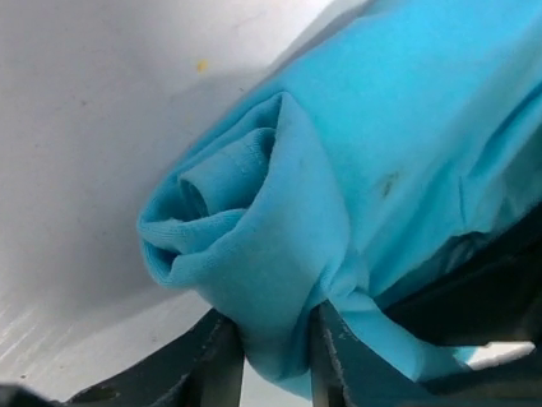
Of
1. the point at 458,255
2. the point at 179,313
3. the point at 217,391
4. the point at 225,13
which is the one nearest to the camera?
the point at 217,391

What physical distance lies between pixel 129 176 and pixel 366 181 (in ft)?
0.24

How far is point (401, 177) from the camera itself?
16.7cm

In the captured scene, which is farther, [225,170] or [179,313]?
[179,313]

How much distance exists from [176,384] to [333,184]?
3.21 inches

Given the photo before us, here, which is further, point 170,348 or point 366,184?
point 366,184

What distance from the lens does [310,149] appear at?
0.14 meters

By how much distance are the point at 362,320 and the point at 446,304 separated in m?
0.05

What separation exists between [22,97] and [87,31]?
2.0 centimetres

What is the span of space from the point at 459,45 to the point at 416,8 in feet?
0.06

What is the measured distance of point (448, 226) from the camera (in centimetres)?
18.3

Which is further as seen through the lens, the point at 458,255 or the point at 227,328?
the point at 458,255

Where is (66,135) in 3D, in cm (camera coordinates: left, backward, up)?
(4.7, -11.9, 1.5)

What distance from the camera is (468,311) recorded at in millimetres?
189

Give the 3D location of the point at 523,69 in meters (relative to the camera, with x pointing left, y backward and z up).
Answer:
(-0.090, -0.176, 0.048)

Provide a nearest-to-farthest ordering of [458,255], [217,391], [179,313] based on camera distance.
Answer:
[217,391] → [179,313] → [458,255]

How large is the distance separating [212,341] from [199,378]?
0.062 feet

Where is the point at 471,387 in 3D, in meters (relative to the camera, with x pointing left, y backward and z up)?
(-0.064, -0.151, -0.058)

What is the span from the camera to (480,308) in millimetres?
188

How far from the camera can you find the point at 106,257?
137mm

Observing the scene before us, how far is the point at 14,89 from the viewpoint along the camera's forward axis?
0.362ft

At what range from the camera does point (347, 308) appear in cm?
15.7

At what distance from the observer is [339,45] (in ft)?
0.46
